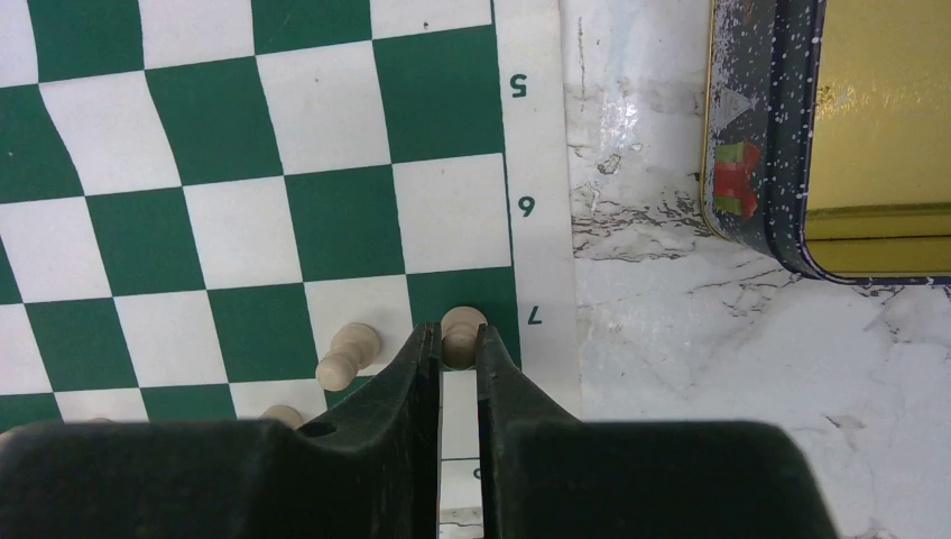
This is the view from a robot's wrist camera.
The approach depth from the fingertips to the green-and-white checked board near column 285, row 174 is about 2 inches.
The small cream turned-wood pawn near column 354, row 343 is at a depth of 7 inches.
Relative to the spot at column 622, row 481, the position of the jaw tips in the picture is higher.
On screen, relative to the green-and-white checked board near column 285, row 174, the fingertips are lower.
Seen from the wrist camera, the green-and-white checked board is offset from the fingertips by 2 inches to the left.
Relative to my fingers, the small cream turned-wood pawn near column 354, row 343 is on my left.
